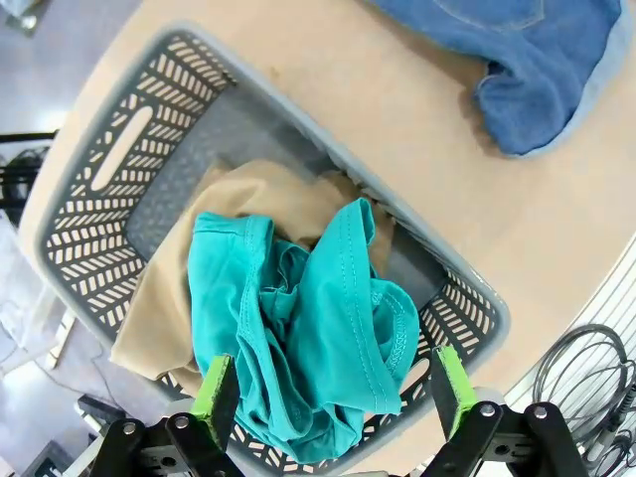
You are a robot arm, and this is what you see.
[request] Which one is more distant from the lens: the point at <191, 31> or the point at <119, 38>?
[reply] the point at <119, 38>
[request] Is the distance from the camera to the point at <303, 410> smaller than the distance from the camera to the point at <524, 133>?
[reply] yes
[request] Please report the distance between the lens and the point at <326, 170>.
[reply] approximately 31.6 cm
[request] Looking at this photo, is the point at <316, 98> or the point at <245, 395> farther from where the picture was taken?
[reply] the point at <316, 98>
